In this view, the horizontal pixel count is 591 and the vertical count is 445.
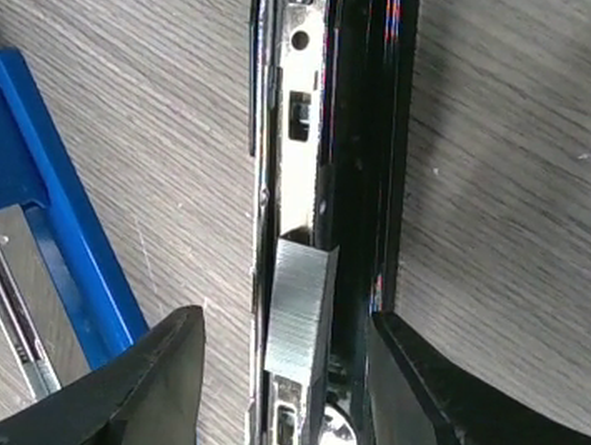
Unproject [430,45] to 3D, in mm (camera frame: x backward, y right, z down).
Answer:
(-149, 31, -40)

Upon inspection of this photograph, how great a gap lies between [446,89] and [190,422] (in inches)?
3.61

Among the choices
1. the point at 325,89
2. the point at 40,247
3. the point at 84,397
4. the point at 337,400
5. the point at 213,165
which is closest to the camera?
the point at 84,397

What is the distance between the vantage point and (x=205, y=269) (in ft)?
0.656

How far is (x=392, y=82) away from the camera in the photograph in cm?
14.3

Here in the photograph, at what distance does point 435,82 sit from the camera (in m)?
0.151

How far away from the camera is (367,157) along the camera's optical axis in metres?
0.147

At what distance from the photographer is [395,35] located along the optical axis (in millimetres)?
140

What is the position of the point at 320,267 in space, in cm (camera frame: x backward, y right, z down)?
(-14.2, 0.5, 1.0)

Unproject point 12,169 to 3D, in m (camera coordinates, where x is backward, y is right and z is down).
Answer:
(-0.202, -0.087, -0.016)

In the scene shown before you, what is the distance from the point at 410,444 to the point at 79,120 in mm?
155

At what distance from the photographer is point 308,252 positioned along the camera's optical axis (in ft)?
0.466

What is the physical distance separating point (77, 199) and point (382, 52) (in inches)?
4.60

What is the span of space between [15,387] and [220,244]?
0.439 ft

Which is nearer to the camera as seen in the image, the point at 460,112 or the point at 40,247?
the point at 460,112

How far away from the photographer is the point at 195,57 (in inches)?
7.05

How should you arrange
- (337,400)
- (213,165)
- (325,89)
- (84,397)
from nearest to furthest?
(84,397) < (325,89) < (337,400) < (213,165)

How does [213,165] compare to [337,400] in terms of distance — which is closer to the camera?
[337,400]

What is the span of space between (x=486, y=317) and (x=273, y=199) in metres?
0.062

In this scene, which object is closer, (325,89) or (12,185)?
(325,89)

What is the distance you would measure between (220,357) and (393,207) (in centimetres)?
8.5

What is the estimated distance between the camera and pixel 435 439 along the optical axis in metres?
0.077

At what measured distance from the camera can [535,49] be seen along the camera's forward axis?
0.457 ft
